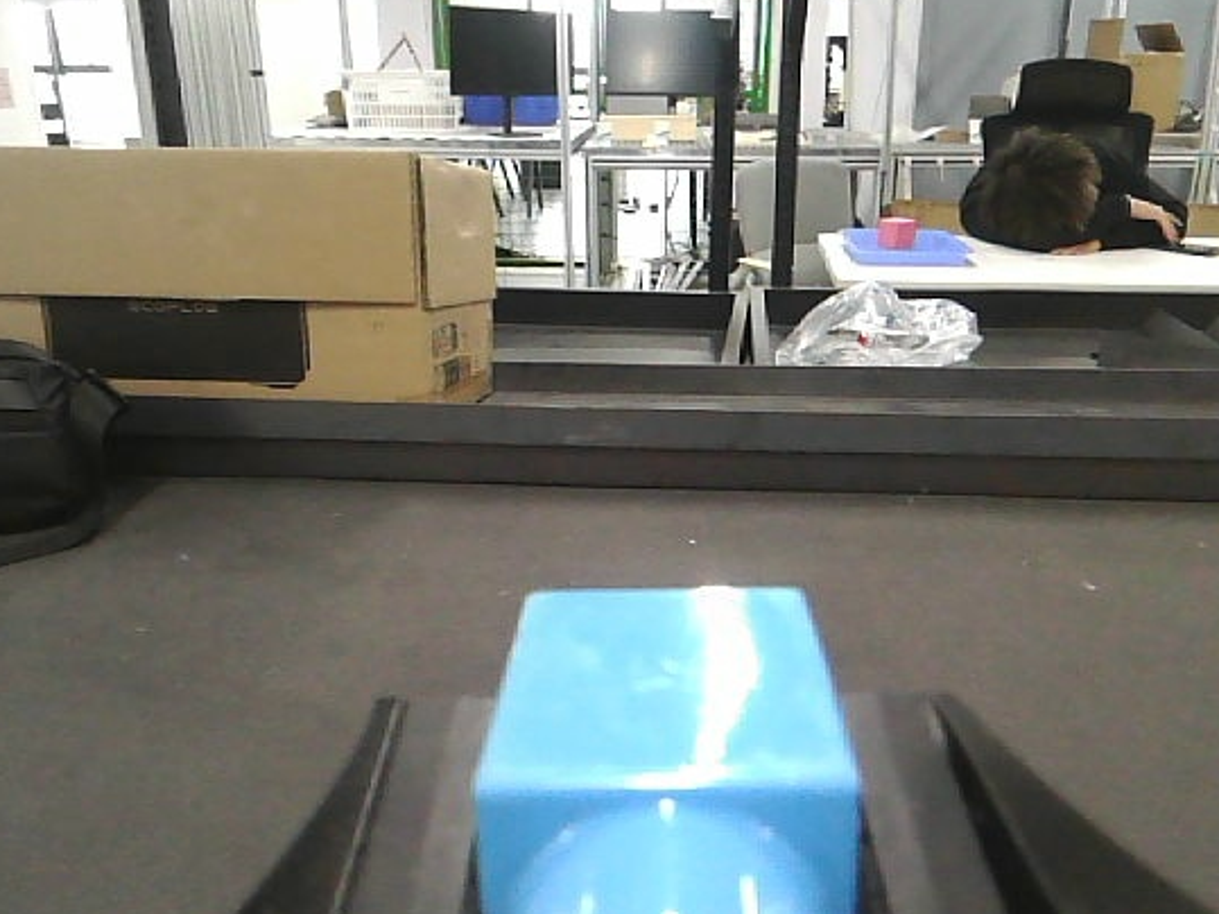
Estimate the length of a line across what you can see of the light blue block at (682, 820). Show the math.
Real size ≈ 2.8 cm
Endpoints: (478, 820), (858, 820)
Size in pixels = 858 - 478 = 380 px
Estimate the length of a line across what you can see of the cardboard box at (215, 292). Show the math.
Real size ≈ 21.1 cm
Endpoints: (215, 394), (216, 149)
Size in pixels = √((216 - 215)² + (394 - 149)²) = 245 px
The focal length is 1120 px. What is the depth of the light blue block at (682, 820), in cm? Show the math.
Depth = focal length · real size / size in pixels = 1120 · 2.8 / 380 = 8.3 cm
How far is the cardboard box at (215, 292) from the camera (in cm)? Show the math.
Depth = focal length · real size / size in pixels = 1120 · 21.1 / 245 = 96.5 cm
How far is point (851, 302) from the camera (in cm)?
168.3
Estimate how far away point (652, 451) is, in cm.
97.9
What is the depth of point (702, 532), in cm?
90.4
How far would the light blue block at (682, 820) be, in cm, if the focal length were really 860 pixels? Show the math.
Depth = focal length · real size / size in pixels = 860 · 2.8 / 380 = 6.3 cm
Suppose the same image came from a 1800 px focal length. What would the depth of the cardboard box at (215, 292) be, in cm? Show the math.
Depth = focal length · real size / size in pixels = 1800 · 21.1 / 245 = 155.0 cm
